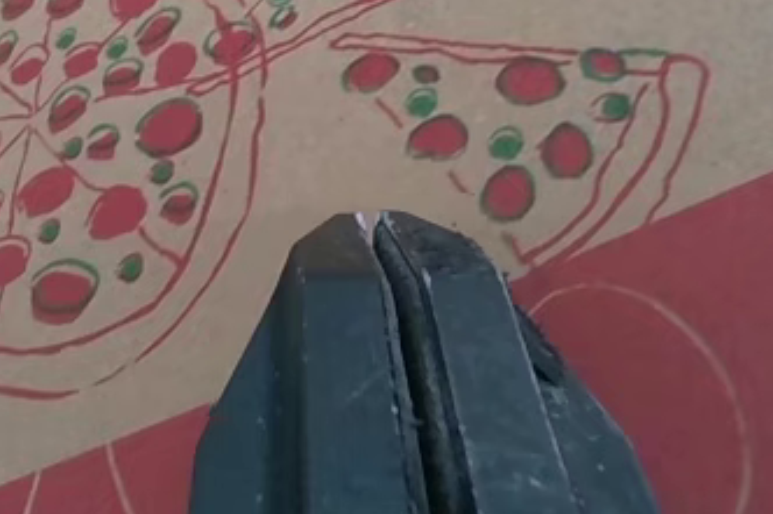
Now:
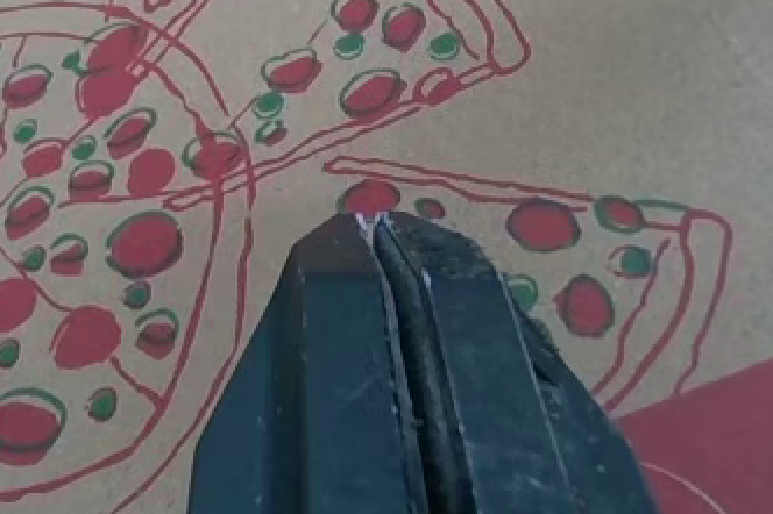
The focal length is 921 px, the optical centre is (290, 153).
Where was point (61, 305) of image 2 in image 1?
[96, 187]
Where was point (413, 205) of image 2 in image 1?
[411, 74]
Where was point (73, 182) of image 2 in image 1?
[107, 79]
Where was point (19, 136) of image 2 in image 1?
[61, 43]
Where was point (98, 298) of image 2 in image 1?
[128, 178]
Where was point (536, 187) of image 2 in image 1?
[525, 46]
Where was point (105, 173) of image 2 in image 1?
[135, 68]
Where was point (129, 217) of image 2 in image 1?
[155, 105]
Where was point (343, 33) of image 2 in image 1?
out of view
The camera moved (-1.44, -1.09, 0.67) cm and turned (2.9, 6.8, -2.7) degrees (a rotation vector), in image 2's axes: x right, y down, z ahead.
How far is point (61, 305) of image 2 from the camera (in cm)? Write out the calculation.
Match in image 1: (96, 187)
Lens distortion: small
Corrected for the turn = (96, 187) rotated by (-2.9, -6.8, 2.7) degrees = (-25, 224)
Shift in x = -25 − 61 = -86 px
Pixels from centre = -25 − 290 = -315 px
Depth = (focal length × move right − pixels from centre × move ahead) ÷ shift = (921 × (-1.44) − (-315) × 0.67) ÷ (-86) = (-1326.24 − (-211.05)) ÷ (-86) = -1115.19 ÷ (-86) = 13.0 cm
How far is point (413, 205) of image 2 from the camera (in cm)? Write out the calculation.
Match in image 1: (411, 74)
Lens distortion: small
Corrected for the turn = (411, 74) rotated by (-2.9, -6.8, 2.7) degrees = (303, 124)
Shift in x = 303 − 413 = -110 px
Pixels from centre = 303 − 290 = 13 px
Depth = (focal length × move right − pixels from centre × move ahead) ÷ shift = (921 × (-1.44) − 13 × 0.67) ÷ (-110) = (-1326.24 − 8.71) ÷ (-110) = -1334.95 ÷ (-110) = 12.1 cm
